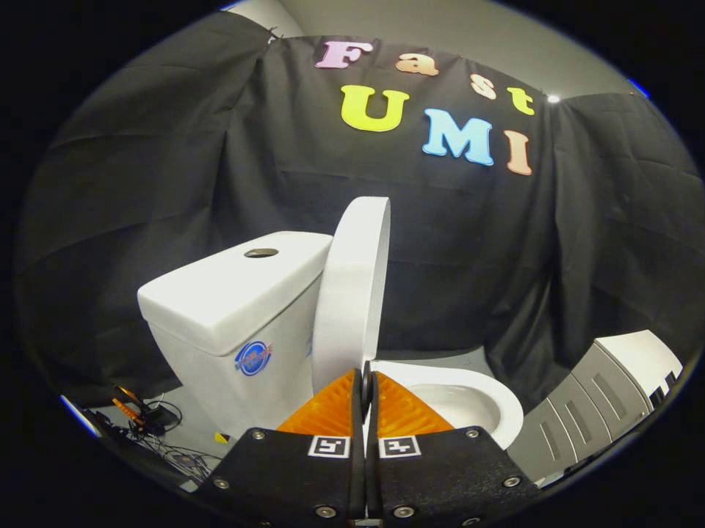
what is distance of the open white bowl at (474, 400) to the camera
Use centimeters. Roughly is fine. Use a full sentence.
From the viewpoint of this photo, the open white bowl at (474, 400) is 42 cm away.
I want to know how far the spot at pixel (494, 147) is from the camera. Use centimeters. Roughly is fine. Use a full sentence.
The spot at pixel (494, 147) lies at roughly 94 cm from the camera.
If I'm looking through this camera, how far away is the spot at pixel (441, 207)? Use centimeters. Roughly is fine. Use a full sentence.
The spot at pixel (441, 207) lies at roughly 102 cm from the camera.
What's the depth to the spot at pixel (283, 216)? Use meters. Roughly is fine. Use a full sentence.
The spot at pixel (283, 216) lies at roughly 1.03 m from the camera.
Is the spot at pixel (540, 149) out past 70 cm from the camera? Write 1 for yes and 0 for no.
1
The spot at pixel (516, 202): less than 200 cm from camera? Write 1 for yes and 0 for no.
1
